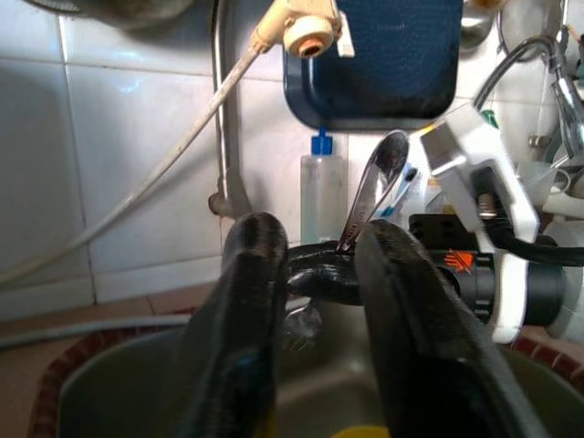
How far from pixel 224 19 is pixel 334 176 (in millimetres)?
245

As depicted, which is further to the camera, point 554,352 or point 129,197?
point 129,197

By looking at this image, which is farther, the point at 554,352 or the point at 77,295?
the point at 77,295

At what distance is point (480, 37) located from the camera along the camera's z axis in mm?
645

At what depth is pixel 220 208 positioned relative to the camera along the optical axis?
486 millimetres

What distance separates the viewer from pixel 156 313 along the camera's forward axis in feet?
1.395

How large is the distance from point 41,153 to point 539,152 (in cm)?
94.1

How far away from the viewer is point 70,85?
0.401 metres

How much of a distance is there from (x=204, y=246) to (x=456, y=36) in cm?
48.6

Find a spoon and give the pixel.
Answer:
(371, 186)

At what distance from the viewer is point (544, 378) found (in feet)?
1.167

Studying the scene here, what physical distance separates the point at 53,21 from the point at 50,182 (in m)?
0.171

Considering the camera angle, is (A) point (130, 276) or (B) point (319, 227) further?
(B) point (319, 227)

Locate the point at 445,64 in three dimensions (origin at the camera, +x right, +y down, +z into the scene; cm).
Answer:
(22.8, -23.4, 55.0)

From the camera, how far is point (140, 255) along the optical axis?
1.514ft

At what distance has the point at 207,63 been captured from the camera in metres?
0.476

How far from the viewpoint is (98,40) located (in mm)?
410

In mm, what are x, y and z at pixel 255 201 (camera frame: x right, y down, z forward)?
(-58, -25, 535)
